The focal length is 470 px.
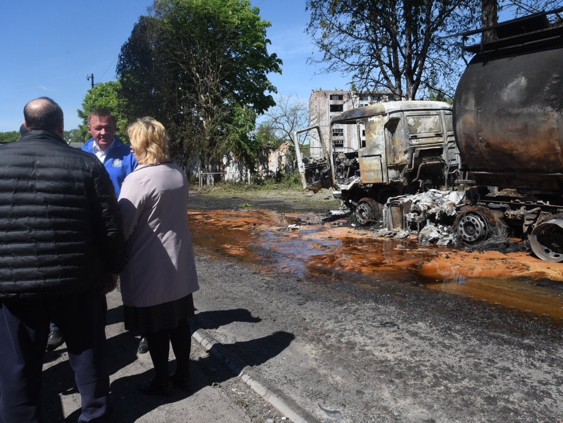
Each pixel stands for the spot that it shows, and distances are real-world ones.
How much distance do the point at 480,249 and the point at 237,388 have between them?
635cm

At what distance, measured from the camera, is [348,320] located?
4.89 metres

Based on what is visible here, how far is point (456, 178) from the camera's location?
36.7 ft

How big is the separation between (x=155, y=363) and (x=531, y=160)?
6.75 meters

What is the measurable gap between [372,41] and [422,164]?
858 cm

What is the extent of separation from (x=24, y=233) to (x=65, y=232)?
0.68 ft

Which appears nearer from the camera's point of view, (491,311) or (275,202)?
(491,311)

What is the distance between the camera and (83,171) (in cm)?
271

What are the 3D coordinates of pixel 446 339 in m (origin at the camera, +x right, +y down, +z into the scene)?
(1.52, 1.17, 4.27)

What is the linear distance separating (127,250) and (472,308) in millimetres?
3848

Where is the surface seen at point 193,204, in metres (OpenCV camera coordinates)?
(-3.84, -0.33, 20.59)

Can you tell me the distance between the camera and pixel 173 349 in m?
3.47

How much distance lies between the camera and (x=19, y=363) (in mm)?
2669

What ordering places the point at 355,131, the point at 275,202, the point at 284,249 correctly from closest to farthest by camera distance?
the point at 284,249 → the point at 355,131 → the point at 275,202

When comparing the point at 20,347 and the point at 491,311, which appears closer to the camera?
the point at 20,347

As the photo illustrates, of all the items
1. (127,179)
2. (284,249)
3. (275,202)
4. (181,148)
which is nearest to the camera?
(127,179)

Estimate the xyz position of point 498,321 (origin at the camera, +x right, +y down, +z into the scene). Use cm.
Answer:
(223, 113, 475)

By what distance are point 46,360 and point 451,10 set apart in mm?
17383

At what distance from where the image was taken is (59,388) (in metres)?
3.65

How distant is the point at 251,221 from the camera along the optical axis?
13705 millimetres

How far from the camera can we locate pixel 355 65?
1812 centimetres

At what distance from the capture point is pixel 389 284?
20.9 feet

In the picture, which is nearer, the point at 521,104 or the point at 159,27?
the point at 521,104
